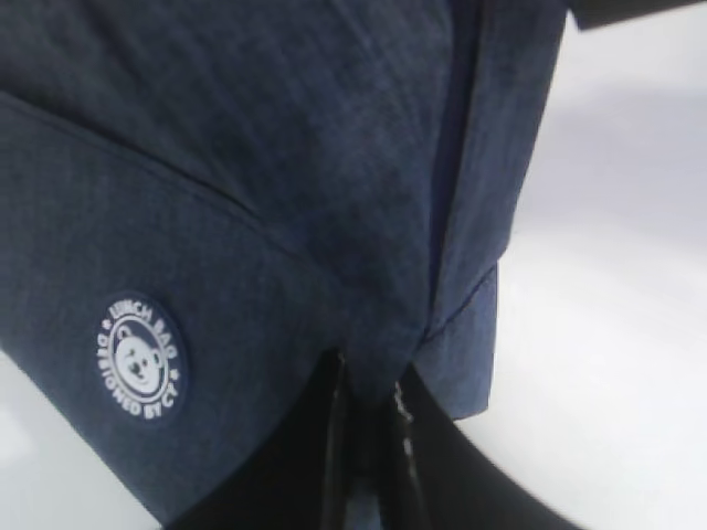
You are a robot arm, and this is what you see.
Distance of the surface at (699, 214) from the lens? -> 29.2 cm
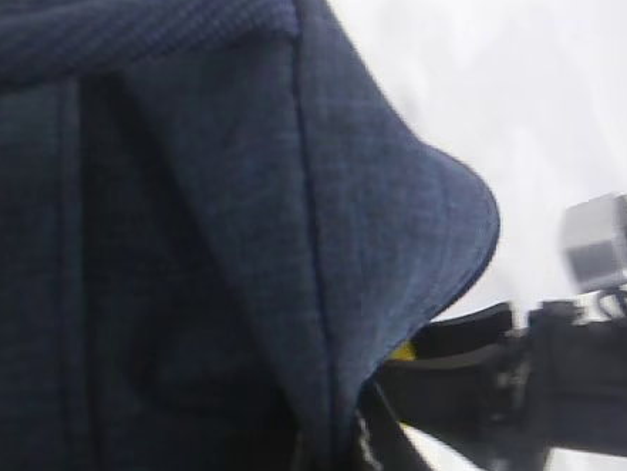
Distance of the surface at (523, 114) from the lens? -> 58.1 cm
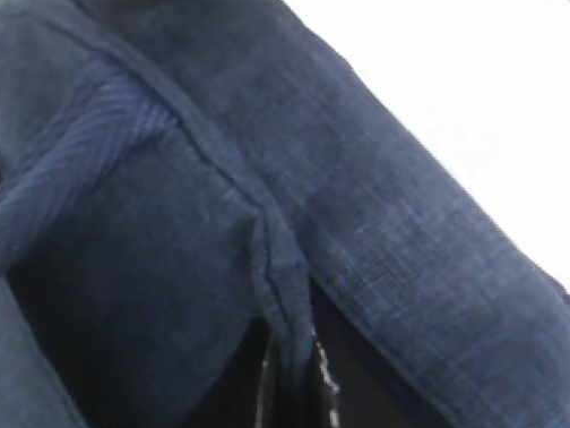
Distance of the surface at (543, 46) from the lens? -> 51.9 cm
